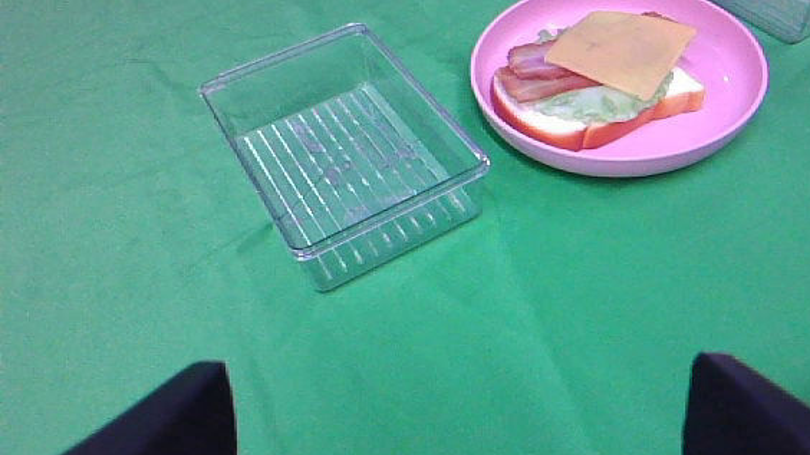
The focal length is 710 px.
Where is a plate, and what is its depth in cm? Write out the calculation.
Pixel: (725, 58)
Opposite edges: (471, 77), (767, 77)
Size in pixels = 767 - 471 = 296 px
Physical size ≈ 20.7 cm
Distance from the camera = focal length * physical size / size in pixels = 710 * 20.7 / 296 = 49.7 cm
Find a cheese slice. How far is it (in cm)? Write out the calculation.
Pixel: (626, 52)
Opposite edges: (572, 26), (672, 65)
Size in pixels = sqrt((672 - 572)^2 + (65 - 26)^2) = 107 px
Physical size ≈ 8.2 cm
Distance from the camera = focal length * physical size / size in pixels = 710 * 8.2 / 107 = 54.4 cm
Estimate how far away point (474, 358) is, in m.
0.401
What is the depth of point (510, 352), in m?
0.401
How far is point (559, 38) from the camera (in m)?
0.542
